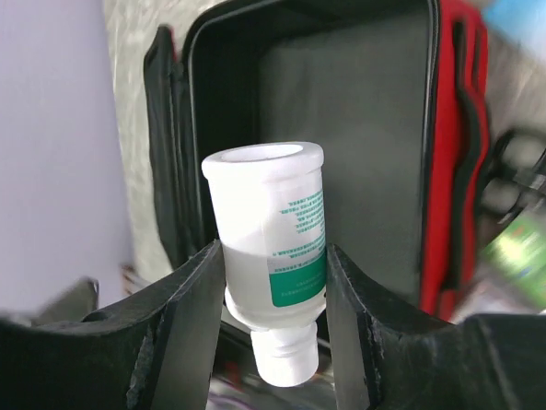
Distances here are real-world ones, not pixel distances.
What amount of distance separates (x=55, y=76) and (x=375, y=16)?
1.779 feet

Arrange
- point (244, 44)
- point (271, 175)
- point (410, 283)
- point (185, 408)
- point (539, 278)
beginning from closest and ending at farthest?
point (185, 408), point (271, 175), point (539, 278), point (410, 283), point (244, 44)

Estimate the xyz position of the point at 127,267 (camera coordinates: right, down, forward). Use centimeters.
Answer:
(-28.4, 12.2, 71.9)

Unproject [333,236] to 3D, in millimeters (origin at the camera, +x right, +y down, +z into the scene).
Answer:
(58, 30, 343)

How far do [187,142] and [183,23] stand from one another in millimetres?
206

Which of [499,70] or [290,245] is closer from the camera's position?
[290,245]

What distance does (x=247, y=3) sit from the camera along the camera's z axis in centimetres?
26.4

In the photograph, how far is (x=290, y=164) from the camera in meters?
0.118

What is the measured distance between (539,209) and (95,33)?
68.3cm

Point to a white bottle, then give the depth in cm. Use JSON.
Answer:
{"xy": [271, 216], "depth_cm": 12.3}

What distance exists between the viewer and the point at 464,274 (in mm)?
224

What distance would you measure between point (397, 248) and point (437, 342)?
267 mm

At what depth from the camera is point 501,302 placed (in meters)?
0.239

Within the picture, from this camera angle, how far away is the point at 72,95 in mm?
611

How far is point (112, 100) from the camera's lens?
65.5 cm

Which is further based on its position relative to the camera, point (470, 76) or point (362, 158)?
point (362, 158)

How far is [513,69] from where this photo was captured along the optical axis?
223 mm

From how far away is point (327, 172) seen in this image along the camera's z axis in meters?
0.336
